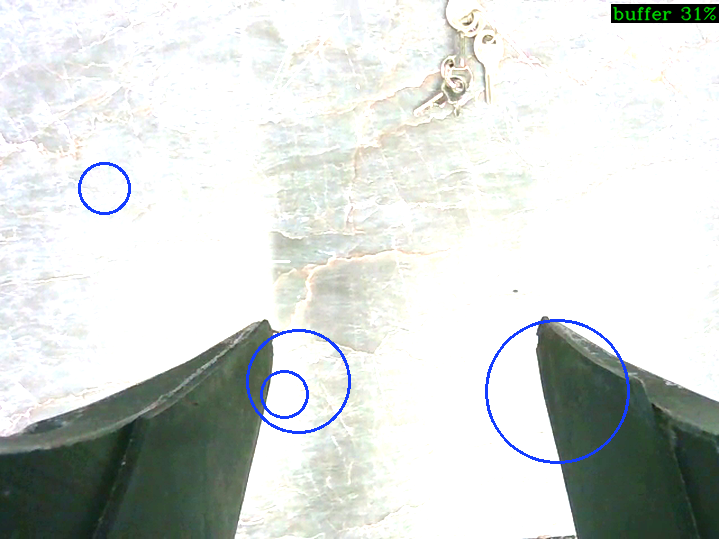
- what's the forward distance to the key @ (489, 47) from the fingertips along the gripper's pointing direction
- 18.9 cm or so.
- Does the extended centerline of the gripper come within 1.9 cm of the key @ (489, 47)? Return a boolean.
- False
